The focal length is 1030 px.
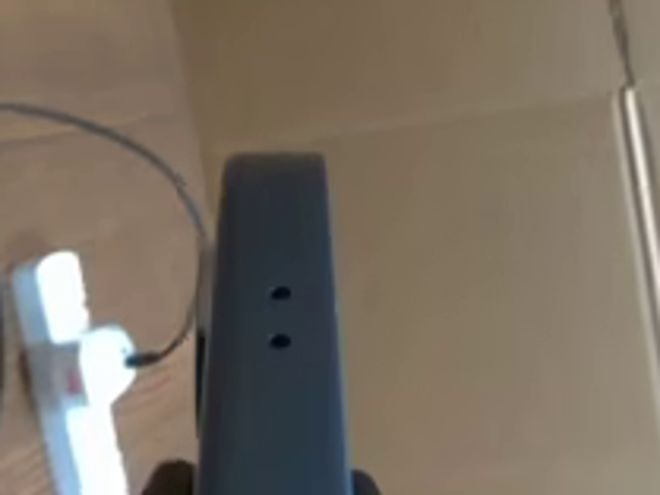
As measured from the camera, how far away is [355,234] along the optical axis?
3.465 ft

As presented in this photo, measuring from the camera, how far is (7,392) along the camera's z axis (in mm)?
682

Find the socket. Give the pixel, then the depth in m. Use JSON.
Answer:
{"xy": [80, 408], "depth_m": 0.694}

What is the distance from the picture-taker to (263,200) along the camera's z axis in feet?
0.35

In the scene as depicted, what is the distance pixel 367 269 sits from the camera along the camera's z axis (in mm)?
1060

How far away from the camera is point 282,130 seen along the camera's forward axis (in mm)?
1055

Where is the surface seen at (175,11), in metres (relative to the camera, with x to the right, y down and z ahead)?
(-0.163, -0.249, 1.055)

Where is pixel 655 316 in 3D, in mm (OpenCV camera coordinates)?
(310, 64, 1007)

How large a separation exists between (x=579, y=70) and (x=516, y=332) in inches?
10.39

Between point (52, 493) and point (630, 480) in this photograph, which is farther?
point (630, 480)

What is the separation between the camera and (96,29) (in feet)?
2.87

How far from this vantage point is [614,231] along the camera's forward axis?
100.2 centimetres

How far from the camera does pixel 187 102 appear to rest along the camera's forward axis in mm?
1064

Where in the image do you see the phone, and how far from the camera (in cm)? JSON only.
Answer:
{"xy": [273, 408], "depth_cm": 8.6}

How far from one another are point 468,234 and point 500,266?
0.143 feet

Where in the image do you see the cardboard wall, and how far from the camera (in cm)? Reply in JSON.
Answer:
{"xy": [532, 307], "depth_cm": 103.0}

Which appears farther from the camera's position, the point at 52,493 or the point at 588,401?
the point at 588,401

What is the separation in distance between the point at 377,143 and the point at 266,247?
943 mm

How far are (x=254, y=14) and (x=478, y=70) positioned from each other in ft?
0.77

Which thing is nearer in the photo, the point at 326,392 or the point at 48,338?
the point at 326,392
